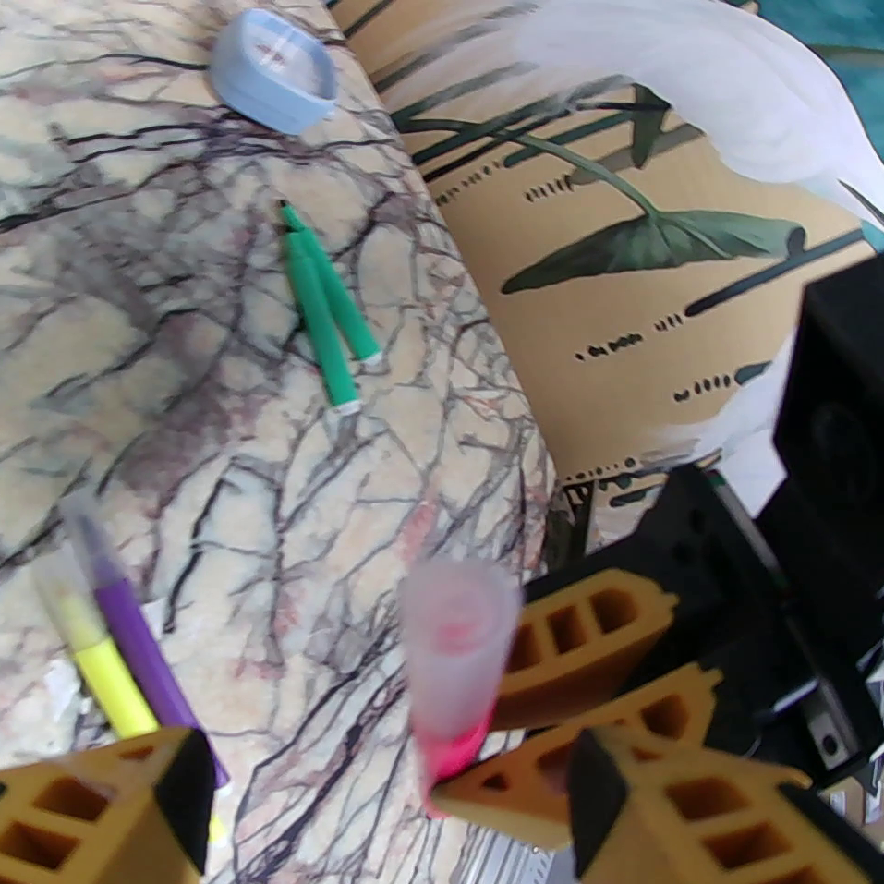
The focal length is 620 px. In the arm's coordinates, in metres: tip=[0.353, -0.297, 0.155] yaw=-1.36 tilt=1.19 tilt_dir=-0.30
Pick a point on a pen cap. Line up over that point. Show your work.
Pen cap: at (458, 609)
Going straight down, the gripper lands at: (32, 712)
Error right in the picture ≈ -0.011 m, ignoring height (the point only appears right of the landing spot because of the viewpoint)
Error up in the picture ≈ 0.017 m
Picture right, in the arm's axes = (cos(yaw), sin(yaw)) = (cos(-1.36), sin(-1.36)) = (0.209, -0.978)
Picture up, in the arm's axes = (-sin(yaw), cos(yaw)) = (0.978, 0.209)
Move = error right * picture right + error up * picture up = -0.011 * (0.209, -0.978) + 0.017 * (0.978, 0.209) = (0.014, 0.014) m
New position = tip + move = (0.353, -0.297) + (0.014, 0.014) = (0.367, -0.283) m
Length of the move = sqrt(0.014^2 + 0.014^2) = 0.01980 m
Lined up before moving (within 0.02 m)? 0.01980 < 0.02, so yes
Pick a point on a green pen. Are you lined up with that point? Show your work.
Green pen: at (302, 271)
Going straight down, the gripper lands at: (32, 712)
Error right in the picture ≈ 0.105 m
Error up in the picture ≈ 0.259 m
Picture right, in the arm's axes = (cos(yaw), sin(yaw)) = (cos(-1.36), sin(-1.36)) = (0.209, -0.978)
Picture up, in the arm's axes = (-sin(yaw), cos(yaw)) = (0.978, 0.209)
Move = error right * picture right + error up * picture up = 0.105 * (0.209, -0.978) + 0.259 * (0.978, 0.209) = (0.275, -0.049) m
New position = tip + move = (0.353, -0.297) + (0.275, -0.049) = (0.628, -0.346) m
Length of the move = sqrt(0.275^2 + (-0.049)^2) = 0.279 m
Lined up (within 0.02 m)? 0.279 >= 0.02, so no
